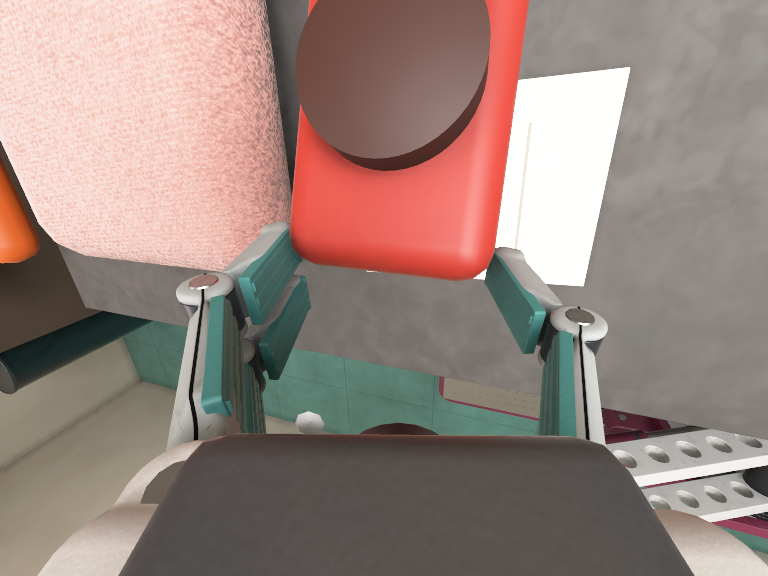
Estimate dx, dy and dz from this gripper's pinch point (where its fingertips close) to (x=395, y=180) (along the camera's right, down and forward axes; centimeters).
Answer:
(-0.1, -3.4, -2.6)

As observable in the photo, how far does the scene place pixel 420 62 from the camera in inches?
3.43

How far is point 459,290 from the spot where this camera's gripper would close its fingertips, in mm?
313

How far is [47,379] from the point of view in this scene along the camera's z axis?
176.4cm

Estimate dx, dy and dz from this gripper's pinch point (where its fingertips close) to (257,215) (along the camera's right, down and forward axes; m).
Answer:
(-0.152, -0.082, 0.233)

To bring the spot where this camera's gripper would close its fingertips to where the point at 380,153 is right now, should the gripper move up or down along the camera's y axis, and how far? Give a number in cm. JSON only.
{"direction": "up", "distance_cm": 3.8}

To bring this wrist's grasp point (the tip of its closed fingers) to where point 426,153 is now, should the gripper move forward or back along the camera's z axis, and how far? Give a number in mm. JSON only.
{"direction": "back", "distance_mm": 35}

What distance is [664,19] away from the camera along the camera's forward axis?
0.27 meters

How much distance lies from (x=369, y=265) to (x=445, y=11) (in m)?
0.08

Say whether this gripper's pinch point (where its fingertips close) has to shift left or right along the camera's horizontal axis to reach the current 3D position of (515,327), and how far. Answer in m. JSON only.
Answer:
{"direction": "right", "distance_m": 0.042}

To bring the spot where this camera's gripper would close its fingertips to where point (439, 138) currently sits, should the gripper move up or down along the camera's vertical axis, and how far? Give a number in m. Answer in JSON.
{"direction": "up", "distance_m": 0.041}

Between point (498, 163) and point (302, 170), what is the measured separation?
6.9 cm

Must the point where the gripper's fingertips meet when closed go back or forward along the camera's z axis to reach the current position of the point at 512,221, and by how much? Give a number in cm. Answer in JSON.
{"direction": "forward", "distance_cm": 23.9}

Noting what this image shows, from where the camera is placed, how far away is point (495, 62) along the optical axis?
9.8 centimetres

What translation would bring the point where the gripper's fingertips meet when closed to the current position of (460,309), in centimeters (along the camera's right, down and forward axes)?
(10.3, 3.3, 30.7)

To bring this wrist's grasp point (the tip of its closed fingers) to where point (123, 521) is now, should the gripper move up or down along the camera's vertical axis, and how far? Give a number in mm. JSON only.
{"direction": "down", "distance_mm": 31}

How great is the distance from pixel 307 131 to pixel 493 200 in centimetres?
7.1

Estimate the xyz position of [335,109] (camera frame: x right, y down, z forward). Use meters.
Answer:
(-0.015, -0.054, 0.096)

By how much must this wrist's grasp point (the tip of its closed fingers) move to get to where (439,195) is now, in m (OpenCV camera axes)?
(0.014, -0.027, -0.030)

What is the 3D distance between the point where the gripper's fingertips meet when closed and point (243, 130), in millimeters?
299
